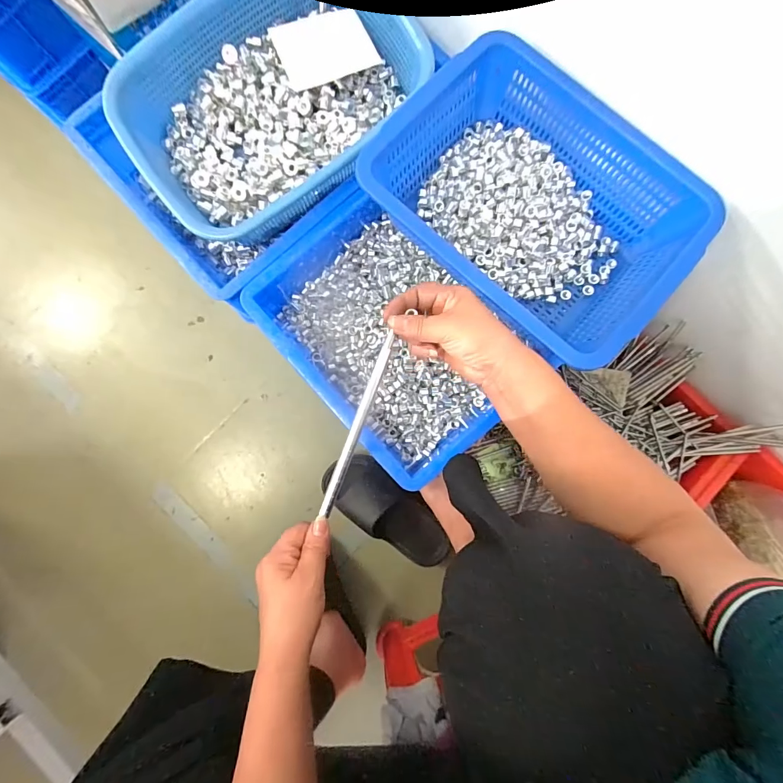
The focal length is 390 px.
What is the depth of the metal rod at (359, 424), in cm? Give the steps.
Edges: (393, 332), (321, 519)
Physical span ≈ 19.5 cm
Span in pixels = √((393 − 321)² + (519 − 332)²) = 200 px
Depth = focal length × physical span ÷ span in pixels = 390 × 19.5 ÷ 200 = 38.0 cm
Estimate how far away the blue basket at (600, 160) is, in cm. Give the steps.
Edges: (416, 92), (666, 302)
Physical span ≈ 35.2 cm
Span in pixels = √((666 − 416)² + (302 − 92)²) = 326 px
Depth = focal length × physical span ÷ span in pixels = 390 × 35.2 ÷ 326 = 42.1 cm
